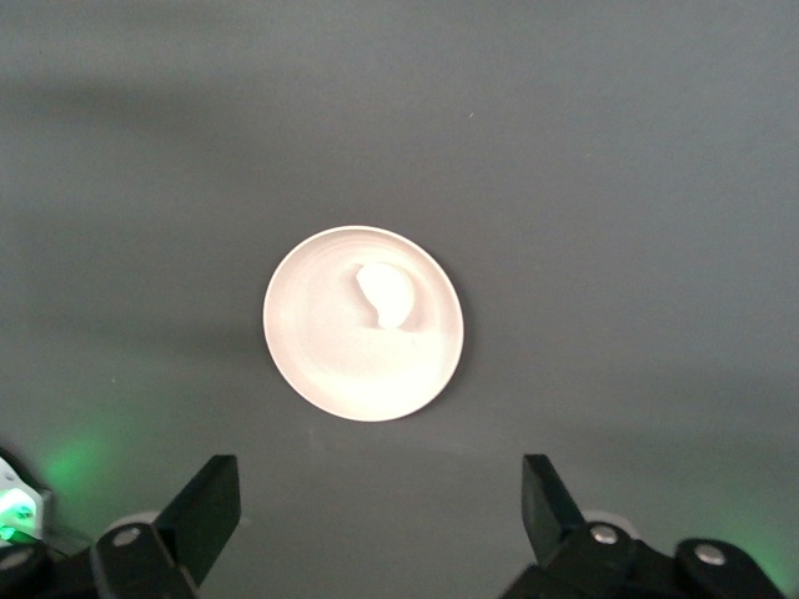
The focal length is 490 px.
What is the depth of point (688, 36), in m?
0.39
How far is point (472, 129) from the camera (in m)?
0.43
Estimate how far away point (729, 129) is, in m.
0.40
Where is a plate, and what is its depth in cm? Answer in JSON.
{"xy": [328, 362], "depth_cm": 50.1}
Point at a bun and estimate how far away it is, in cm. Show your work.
Pixel: (386, 293)
Opposite edges: (374, 263), (404, 321)
Apparent size = √((404 − 374)² + (321 − 263)²) = 65 px
True size ≈ 6.3 cm
Depth = focal length × true size ÷ apparent size = 490 × 6.3 ÷ 65 = 47.5 cm
